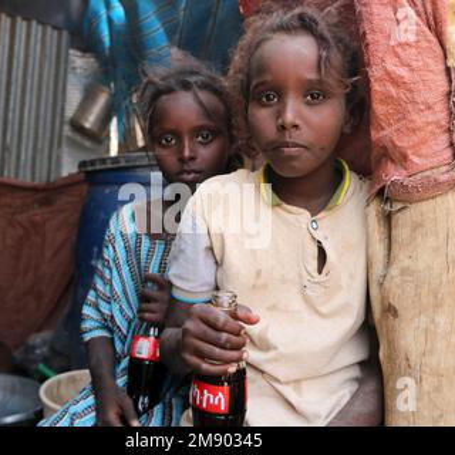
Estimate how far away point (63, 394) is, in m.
2.105
